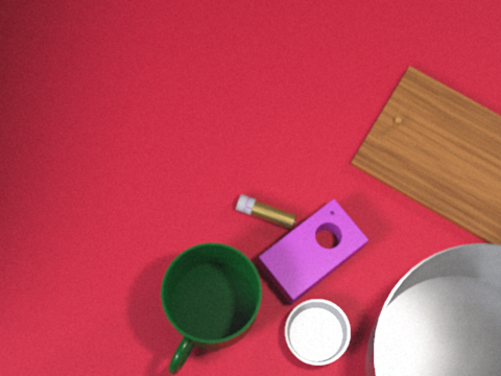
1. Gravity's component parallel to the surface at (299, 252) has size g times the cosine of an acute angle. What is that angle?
around 90°
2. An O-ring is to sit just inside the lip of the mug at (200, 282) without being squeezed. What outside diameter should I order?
around 95 mm
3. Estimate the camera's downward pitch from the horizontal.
around 74°
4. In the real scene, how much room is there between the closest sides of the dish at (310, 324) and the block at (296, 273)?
around 7 mm
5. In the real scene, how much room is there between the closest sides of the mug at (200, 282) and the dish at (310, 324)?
around 32 mm
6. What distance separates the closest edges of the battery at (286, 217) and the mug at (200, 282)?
around 57 mm
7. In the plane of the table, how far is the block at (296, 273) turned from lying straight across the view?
around 38°
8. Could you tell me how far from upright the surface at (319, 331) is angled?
around 90°
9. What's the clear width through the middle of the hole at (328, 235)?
around 29 mm
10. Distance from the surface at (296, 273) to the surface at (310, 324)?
around 61 mm
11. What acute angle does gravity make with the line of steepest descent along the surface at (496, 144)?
around 90°
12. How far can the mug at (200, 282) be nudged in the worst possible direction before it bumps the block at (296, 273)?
around 16 mm
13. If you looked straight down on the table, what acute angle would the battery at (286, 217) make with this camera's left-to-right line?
around 21°
